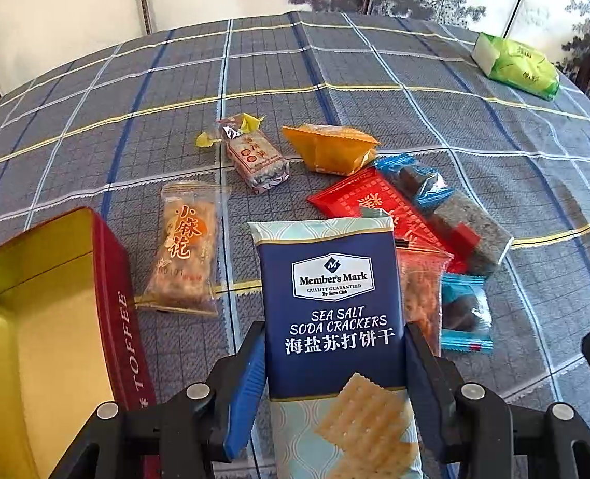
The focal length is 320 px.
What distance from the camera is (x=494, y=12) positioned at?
0.60 m

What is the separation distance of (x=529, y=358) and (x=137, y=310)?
0.882ft

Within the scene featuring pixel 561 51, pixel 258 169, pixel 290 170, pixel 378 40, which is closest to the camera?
pixel 258 169

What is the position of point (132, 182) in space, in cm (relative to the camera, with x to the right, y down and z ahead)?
(-14.2, -5.0, 24.9)

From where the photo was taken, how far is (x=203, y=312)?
189 millimetres

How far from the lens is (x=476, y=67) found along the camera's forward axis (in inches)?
15.42

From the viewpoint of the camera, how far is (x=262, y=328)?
0.11m

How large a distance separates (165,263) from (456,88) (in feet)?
1.27

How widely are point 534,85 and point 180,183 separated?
1.655 feet

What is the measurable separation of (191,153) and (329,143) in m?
0.13

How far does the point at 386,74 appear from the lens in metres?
0.35

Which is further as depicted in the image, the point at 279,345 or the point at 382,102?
the point at 382,102

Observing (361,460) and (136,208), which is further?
(136,208)

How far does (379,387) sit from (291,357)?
0.03 m

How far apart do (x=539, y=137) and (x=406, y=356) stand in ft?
1.23

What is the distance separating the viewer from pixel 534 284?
19.5 cm

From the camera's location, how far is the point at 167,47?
40.4cm

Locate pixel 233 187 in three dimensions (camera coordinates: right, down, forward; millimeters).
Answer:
(-48, -40, 244)

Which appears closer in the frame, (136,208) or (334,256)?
(334,256)

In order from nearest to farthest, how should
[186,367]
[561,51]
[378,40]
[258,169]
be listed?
[186,367] → [258,169] → [378,40] → [561,51]

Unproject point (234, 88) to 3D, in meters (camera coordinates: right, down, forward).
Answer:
(-0.071, -0.165, 0.322)

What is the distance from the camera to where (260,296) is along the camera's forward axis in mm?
196

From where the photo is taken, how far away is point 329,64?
353 mm
